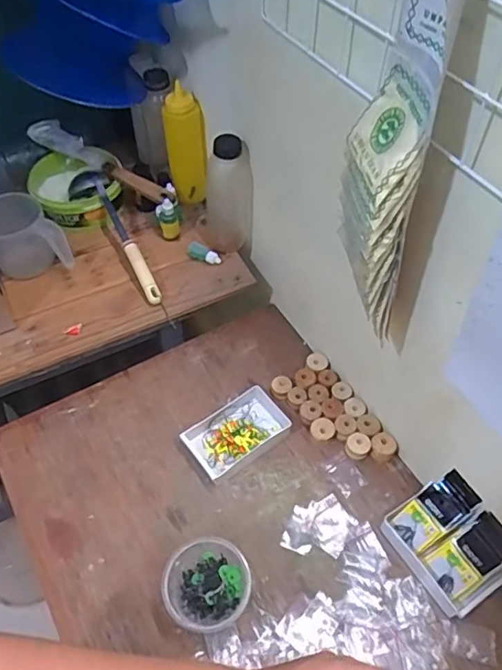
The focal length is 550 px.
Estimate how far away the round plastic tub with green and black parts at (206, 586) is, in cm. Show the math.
Edges: (207, 537), (208, 634)
Physical span ≈ 11.6 cm
Apparent span = √((208 − 207)² + (634 − 537)²) = 97 px
Depth = focal length × physical span ÷ apparent span = 550 × 11.6 ÷ 97 = 65.8 cm
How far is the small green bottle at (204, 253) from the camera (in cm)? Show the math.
Edges: (187, 247), (221, 261)
Physical span ≈ 6.1 cm
Apparent span = √((221 − 187)² + (261 − 247)²) = 37 px
Depth = focal length × physical span ÷ apparent span = 550 × 6.1 ÷ 37 = 90.7 cm
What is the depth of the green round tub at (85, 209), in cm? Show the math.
Edges: (36, 162), (118, 208)
Physical span ≈ 16.2 cm
Apparent span = √((118 − 36)² + (208 − 162)²) = 94 px
Depth = focal length × physical span ÷ apparent span = 550 × 16.2 ÷ 94 = 94.8 cm
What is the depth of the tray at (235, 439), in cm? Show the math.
Edges: (195, 461), (278, 406)
Physical span ≈ 14.3 cm
Apparent span = √((278 − 195)² + (461 − 406)²) = 100 px
Depth = focal length × physical span ÷ apparent span = 550 × 14.3 ÷ 100 = 78.7 cm
